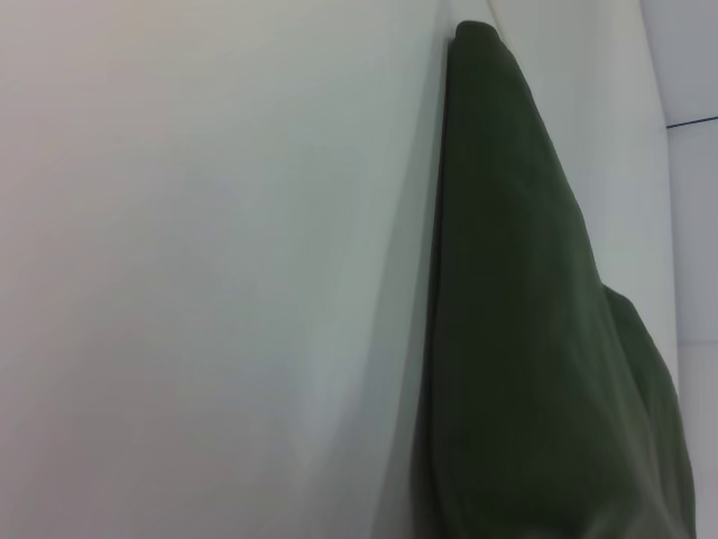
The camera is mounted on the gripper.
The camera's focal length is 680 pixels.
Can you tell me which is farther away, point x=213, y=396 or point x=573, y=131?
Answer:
Point x=573, y=131.
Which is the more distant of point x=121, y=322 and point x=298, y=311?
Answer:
Point x=298, y=311.
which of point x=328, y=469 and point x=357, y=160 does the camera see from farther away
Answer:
Point x=357, y=160.
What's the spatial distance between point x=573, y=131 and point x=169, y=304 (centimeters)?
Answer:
About 41.7cm.
